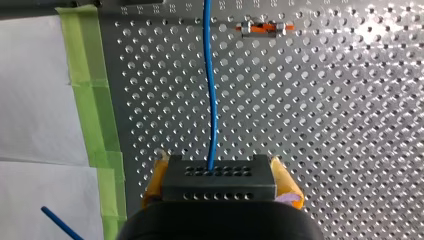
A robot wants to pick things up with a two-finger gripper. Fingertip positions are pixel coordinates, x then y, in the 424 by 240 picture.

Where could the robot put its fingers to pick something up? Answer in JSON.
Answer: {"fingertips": [[263, 47], [265, 7]]}

